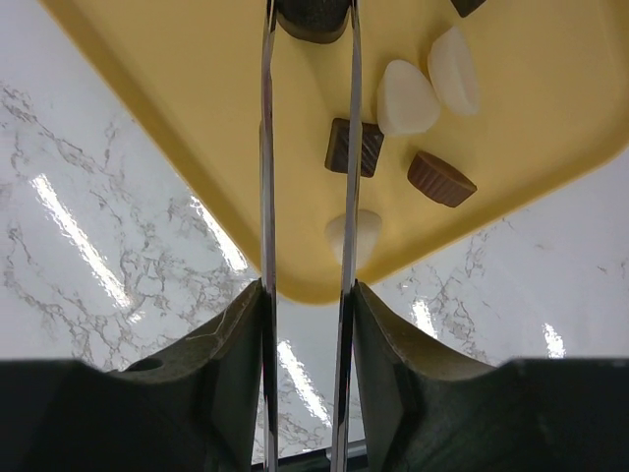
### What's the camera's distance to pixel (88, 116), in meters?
about 0.200 meters

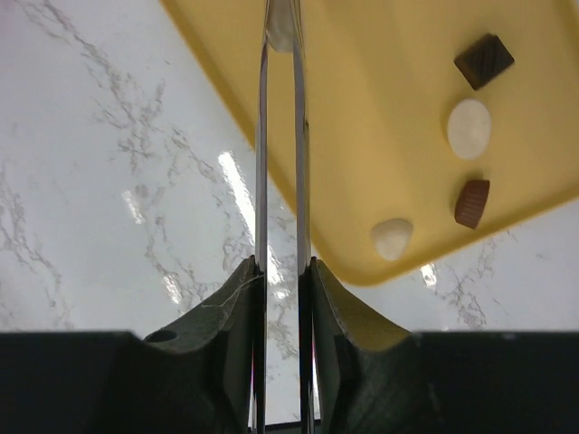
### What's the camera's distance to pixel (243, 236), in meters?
about 0.313 meters

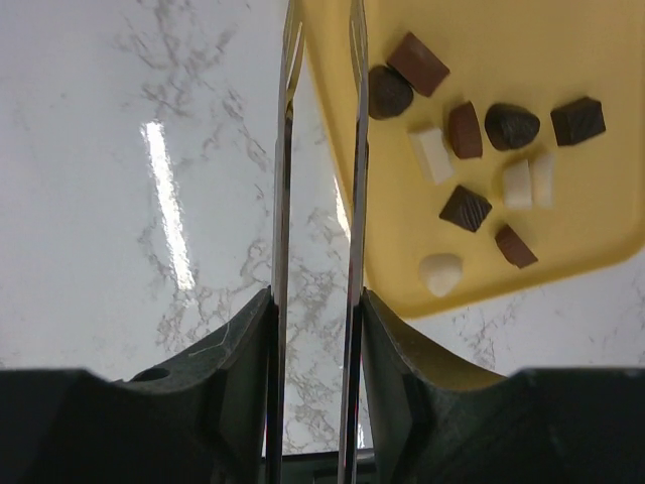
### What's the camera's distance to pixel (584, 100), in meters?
about 0.261 meters

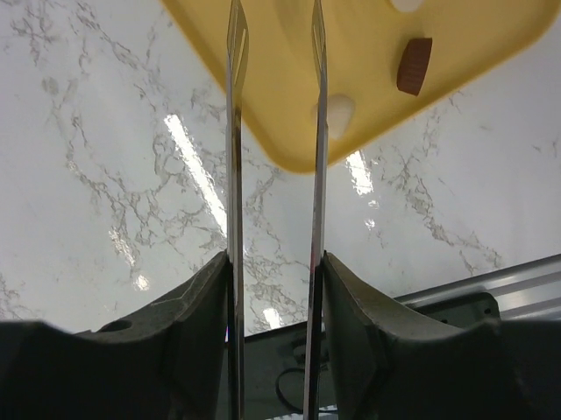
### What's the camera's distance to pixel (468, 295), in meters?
about 0.318 meters

